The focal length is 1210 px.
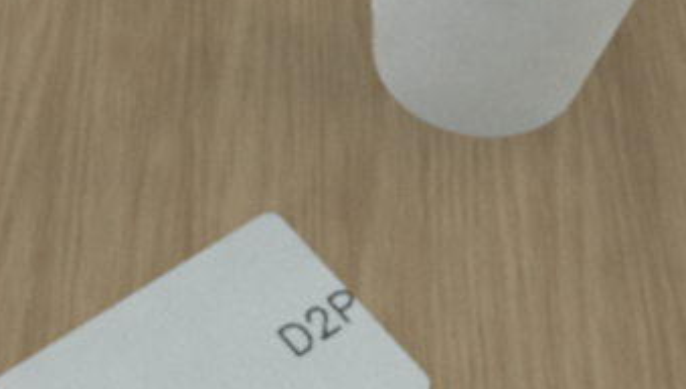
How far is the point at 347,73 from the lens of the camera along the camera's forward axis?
0.956 feet

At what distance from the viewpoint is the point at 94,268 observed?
254mm

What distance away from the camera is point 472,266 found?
263mm

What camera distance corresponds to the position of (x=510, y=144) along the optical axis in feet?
0.929

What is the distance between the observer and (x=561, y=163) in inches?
11.08

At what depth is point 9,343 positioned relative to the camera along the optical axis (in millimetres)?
242

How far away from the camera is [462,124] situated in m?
0.281
